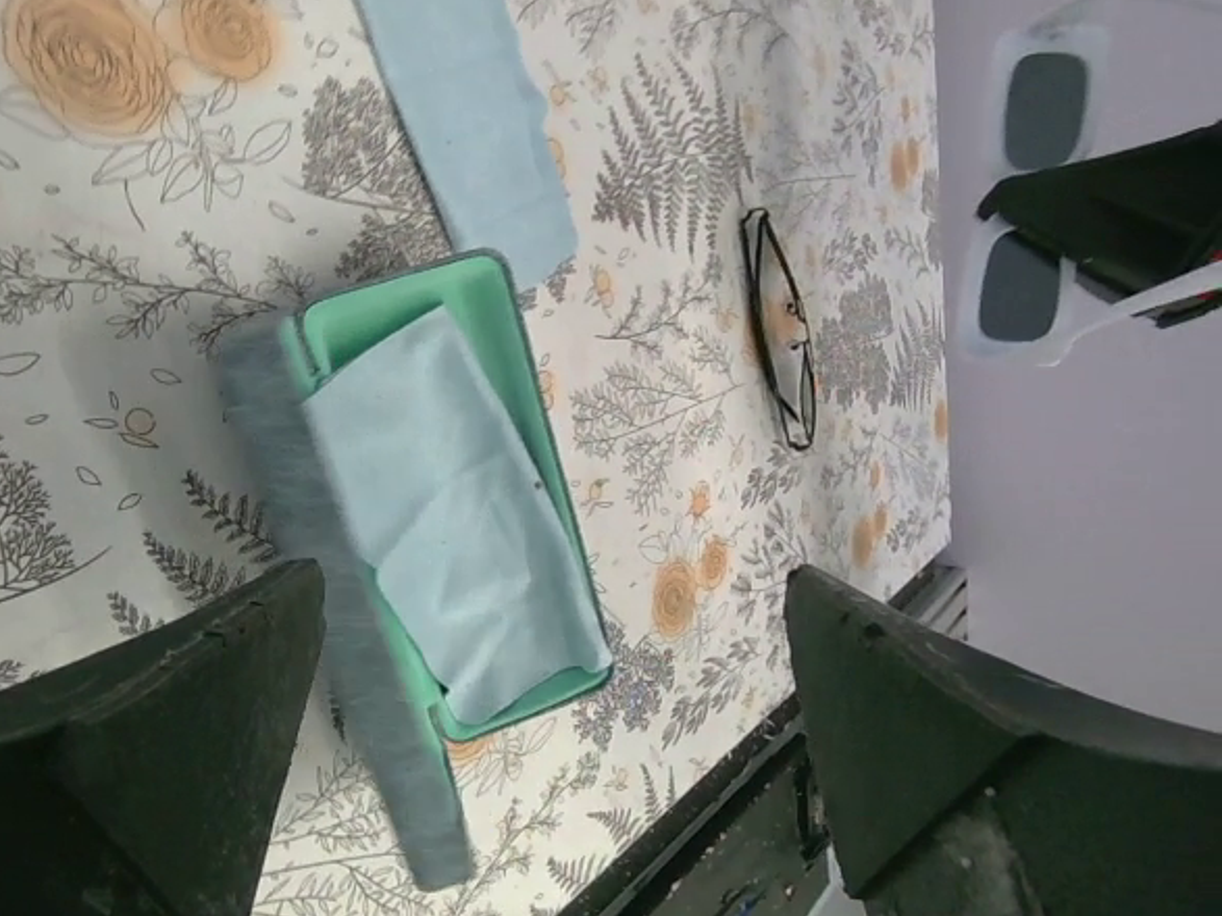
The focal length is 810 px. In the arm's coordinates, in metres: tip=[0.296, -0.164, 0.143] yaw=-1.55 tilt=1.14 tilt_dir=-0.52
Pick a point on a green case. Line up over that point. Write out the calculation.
Green case: pixel (469, 284)
Going straight down, the gripper lands at: (217, 545)
Gap right in the image: about 0.062 m
Gap up in the image: about 0.082 m
Image right, in the arm's axes = (cos(yaw), sin(yaw)) = (cos(-1.55), sin(-1.55)) = (0.021, -1.000)
Image up, in the arm's axes = (-sin(yaw), cos(yaw)) = (1.000, 0.021)
Move = gap right * image right + gap up * image up = 0.062 * (0.021, -1.000) + 0.082 * (1.000, 0.021) = (0.083, -0.060) m
Target = tip + move = (0.296, -0.164) + (0.083, -0.060) = (0.379, -0.224) m
Distance to move = sqrt(0.083^2 + (-0.060)^2) = 0.102 m
Lined up to begin with (within 0.02 m)? 0.102 >= 0.02, so no
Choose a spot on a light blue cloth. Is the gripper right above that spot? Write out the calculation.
Light blue cloth: pixel (469, 103)
Going straight down, the gripper lands at: (217, 545)
Gap right in the image: about 0.087 m
Gap up in the image: about 0.159 m
Image right, in the arm's axes = (cos(yaw), sin(yaw)) = (cos(-1.55), sin(-1.55)) = (0.021, -1.000)
Image up, in the arm's axes = (-sin(yaw), cos(yaw)) = (1.000, 0.021)
Move = gap right * image right + gap up * image up = 0.087 * (0.021, -1.000) + 0.159 * (1.000, 0.021) = (0.161, -0.084) m
Target = tip + move = (0.296, -0.164) + (0.161, -0.084) = (0.457, -0.248) m
Distance to move = sqrt(0.161^2 + (-0.084)^2) = 0.182 m
Lined up (within 0.02 m)? 0.182 >= 0.02, so no
